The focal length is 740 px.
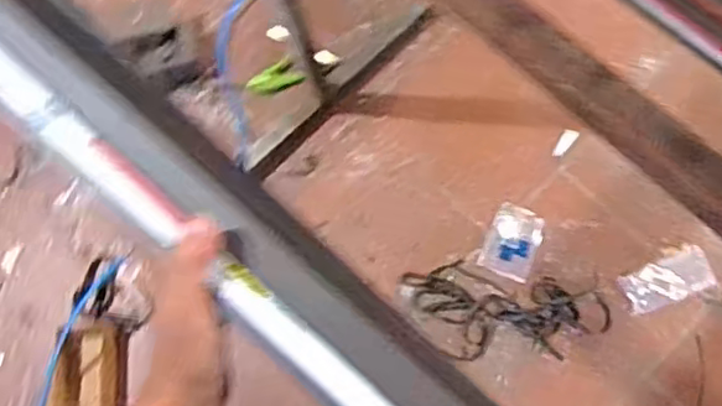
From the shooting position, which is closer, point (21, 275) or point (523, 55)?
point (523, 55)

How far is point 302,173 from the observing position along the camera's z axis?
159.0 cm

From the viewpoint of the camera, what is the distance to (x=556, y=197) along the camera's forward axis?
148.6 cm

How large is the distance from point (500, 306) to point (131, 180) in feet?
3.40

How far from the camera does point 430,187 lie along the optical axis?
158.0 centimetres

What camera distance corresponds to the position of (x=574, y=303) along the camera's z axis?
1.43 meters

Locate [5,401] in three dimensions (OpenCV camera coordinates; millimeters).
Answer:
(-671, 383, 1499)

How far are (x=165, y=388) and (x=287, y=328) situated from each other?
8.5cm

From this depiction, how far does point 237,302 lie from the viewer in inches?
18.96

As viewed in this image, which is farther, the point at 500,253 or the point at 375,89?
the point at 375,89

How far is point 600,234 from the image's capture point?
143.4cm

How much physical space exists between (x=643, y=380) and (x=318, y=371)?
3.584ft

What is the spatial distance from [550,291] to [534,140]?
0.33 meters

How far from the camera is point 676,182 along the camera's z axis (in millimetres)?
671

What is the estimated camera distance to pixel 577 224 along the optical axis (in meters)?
1.45

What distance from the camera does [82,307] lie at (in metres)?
1.49

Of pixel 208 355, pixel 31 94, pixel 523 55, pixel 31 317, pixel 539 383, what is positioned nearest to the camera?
pixel 208 355

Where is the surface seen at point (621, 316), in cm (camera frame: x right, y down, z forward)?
(51.3, 22.3, 140.4)

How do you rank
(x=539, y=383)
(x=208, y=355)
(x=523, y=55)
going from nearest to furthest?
(x=208, y=355), (x=523, y=55), (x=539, y=383)

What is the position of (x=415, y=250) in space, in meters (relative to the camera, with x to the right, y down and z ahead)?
(0.119, 0.101, 1.542)

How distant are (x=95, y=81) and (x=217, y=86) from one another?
1153 millimetres

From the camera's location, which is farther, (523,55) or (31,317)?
(31,317)

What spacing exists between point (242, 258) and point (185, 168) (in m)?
0.08
